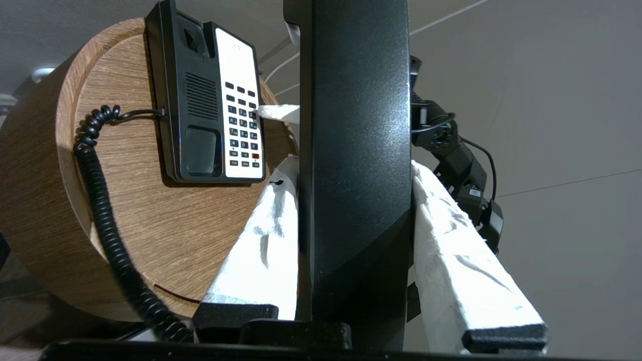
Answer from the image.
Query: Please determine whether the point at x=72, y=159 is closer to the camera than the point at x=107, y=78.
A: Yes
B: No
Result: A
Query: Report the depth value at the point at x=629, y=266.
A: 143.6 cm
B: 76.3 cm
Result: B
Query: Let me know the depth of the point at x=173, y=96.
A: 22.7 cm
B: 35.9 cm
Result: B
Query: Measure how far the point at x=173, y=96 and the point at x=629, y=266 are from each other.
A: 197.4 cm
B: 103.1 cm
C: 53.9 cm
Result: B
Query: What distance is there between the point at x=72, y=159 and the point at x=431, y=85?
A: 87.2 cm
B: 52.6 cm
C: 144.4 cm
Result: A
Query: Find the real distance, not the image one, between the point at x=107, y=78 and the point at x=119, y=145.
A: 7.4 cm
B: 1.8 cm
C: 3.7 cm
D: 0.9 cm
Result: A
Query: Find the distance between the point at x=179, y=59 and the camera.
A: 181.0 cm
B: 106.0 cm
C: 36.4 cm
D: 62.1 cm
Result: C
